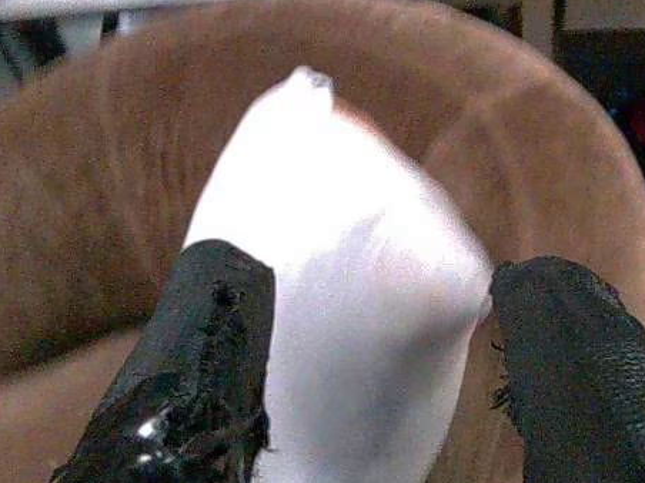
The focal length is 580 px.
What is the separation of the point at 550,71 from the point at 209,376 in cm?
41.9

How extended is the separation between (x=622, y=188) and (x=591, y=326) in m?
0.306

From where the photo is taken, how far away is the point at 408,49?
0.465m

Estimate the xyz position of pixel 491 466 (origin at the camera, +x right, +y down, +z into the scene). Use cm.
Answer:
(8.4, 11.2, 28.8)

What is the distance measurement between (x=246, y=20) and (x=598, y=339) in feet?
1.905

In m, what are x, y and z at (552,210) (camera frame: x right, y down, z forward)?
(0.136, -0.019, 0.336)

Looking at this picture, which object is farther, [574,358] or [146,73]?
[146,73]

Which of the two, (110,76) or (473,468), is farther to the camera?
(110,76)

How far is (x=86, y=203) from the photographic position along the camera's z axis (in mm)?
685

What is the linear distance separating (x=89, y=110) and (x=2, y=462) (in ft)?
1.307

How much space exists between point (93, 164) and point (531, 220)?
0.518 meters

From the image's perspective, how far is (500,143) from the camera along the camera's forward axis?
37.9 cm

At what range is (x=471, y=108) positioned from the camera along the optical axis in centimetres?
40.5

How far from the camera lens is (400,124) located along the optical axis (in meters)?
0.438

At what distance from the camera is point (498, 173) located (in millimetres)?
368

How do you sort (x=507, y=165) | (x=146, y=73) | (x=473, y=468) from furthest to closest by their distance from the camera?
1. (x=146, y=73)
2. (x=507, y=165)
3. (x=473, y=468)

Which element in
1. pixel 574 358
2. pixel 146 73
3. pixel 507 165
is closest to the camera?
pixel 574 358

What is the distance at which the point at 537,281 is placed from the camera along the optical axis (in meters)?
0.087

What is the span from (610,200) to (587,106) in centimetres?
9.0

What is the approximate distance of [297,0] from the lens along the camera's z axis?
580mm

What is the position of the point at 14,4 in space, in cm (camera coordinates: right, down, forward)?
(-52.1, -40.2, 97.6)

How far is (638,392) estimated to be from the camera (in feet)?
0.205

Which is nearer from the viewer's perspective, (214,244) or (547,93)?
(214,244)
